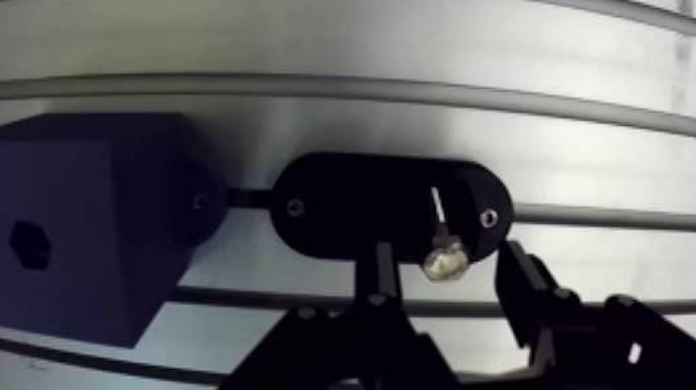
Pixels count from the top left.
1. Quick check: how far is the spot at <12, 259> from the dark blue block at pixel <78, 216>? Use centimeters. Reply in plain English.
The segment joining the spot at <12, 259> and the dark blue block at pixel <78, 216> has a length of 3.8 cm.
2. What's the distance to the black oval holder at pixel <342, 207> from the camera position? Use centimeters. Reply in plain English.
The camera is separated from the black oval holder at pixel <342, 207> by 21.0 cm.
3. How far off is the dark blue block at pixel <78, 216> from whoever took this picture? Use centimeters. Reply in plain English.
In camera coordinates, the dark blue block at pixel <78, 216> has a depth of 15.0 cm.
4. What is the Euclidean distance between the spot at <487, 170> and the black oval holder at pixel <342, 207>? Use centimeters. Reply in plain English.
The distance separating the spot at <487, 170> and the black oval holder at pixel <342, 207> is roughly 6.3 cm.
